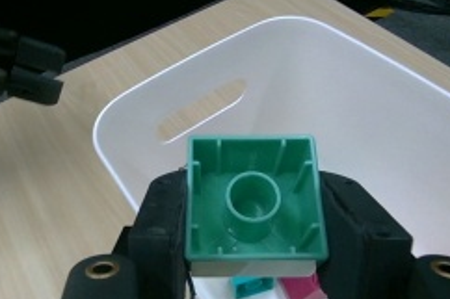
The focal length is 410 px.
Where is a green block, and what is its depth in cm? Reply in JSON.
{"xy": [255, 223], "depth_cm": 9.1}
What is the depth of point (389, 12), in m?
1.558
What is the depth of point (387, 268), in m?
0.072
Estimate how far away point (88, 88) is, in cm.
48.4
